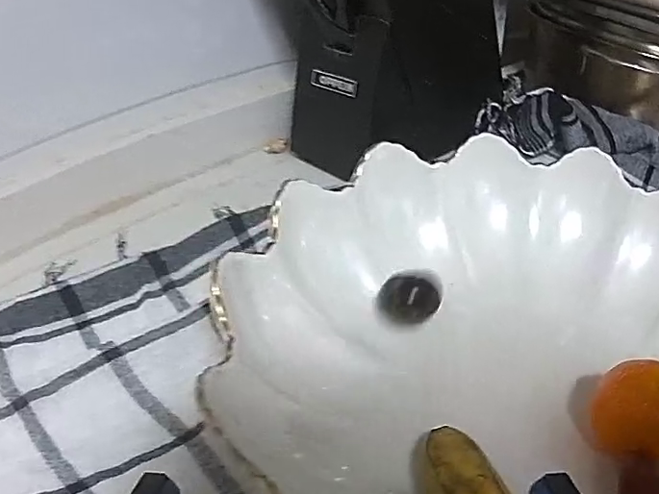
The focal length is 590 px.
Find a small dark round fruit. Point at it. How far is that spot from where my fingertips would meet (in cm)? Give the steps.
Where the fingertips would meet: at (352, 481), depth ~ 13.1 cm
Small dark round fruit: at (410, 298), depth ~ 29.6 cm
Forward = object depth - fingertip depth = 29.6 - 13.1 = 16.5 cm
Right of the fingertips ~ 2.9 cm
Down from the fingertips ~ -5.0 cm
Distance = sqrt(forward**2 + right**2 + down**2) = sqrt(16.5**2 + 2.9**2 + (-5.0)**2) = 17.5 cm
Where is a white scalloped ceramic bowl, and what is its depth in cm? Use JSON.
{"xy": [554, 253], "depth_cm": 31.4}
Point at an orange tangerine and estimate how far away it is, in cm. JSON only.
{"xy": [643, 411], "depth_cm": 21.2}
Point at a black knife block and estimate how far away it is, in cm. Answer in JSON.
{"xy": [391, 12], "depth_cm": 32.7}
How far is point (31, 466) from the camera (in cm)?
23.4
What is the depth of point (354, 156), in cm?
39.6
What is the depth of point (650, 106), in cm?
42.8
